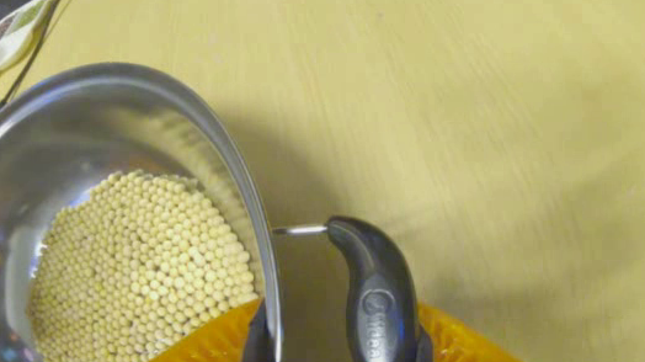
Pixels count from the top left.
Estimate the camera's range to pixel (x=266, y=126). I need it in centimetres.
I'd estimate 25.0 centimetres.

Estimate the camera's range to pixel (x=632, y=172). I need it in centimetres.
I'd estimate 17.3 centimetres.

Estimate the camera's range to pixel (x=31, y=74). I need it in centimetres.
I'd estimate 37.1 centimetres.

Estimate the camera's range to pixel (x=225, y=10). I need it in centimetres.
I'd estimate 31.8 centimetres.

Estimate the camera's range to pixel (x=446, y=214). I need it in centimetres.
I'd estimate 19.5 centimetres.

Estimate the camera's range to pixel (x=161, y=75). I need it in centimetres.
I'd estimate 15.7 centimetres.

